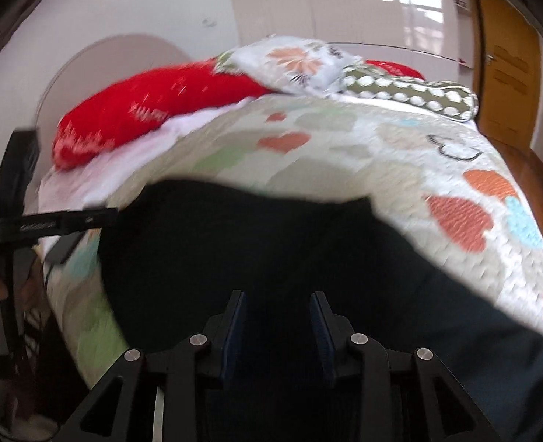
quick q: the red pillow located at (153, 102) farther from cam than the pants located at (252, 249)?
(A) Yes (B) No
(A) Yes
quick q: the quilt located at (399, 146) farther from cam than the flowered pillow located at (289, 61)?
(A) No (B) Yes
(A) No
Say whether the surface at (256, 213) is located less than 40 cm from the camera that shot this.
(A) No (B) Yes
(B) Yes
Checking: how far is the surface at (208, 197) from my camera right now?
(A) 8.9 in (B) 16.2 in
(A) 8.9 in
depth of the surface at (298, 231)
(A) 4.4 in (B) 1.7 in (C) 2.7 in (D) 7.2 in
(D) 7.2 in
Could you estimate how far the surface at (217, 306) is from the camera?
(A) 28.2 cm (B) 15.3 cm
(B) 15.3 cm
